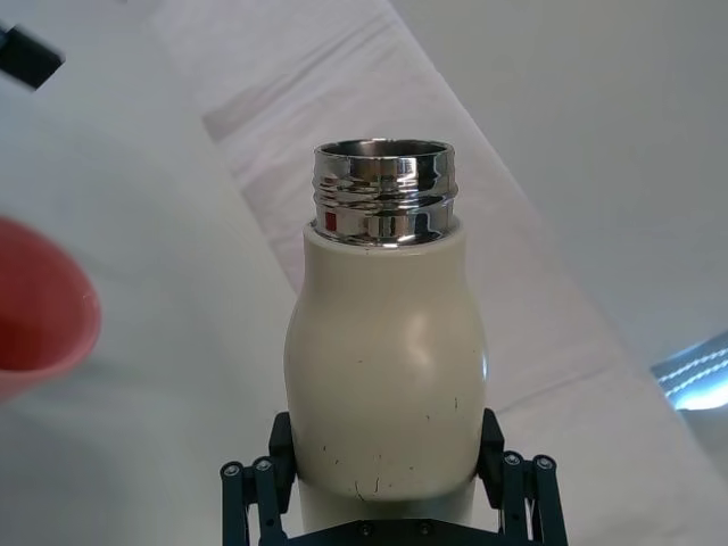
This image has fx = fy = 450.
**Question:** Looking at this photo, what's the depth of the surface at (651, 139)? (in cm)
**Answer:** The surface at (651, 139) sits about 62 cm away.

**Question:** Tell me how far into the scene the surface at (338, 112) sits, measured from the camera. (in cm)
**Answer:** I'd estimate 64 cm.

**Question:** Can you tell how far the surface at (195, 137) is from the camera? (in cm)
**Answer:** Close to 58 cm.

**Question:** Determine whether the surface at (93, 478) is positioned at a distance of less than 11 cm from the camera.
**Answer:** No.

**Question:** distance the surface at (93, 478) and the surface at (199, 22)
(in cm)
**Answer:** ~72 cm

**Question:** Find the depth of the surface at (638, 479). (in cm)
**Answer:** Looks like 51 cm.

